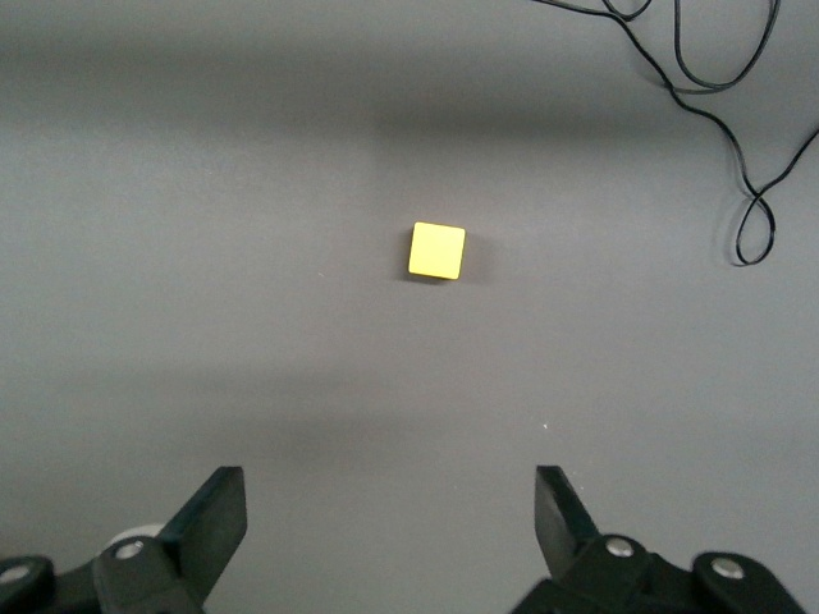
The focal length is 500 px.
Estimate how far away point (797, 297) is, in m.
0.529
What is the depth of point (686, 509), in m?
0.564
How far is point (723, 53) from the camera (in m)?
0.504
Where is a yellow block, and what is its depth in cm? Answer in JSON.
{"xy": [437, 255], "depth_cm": 48.8}
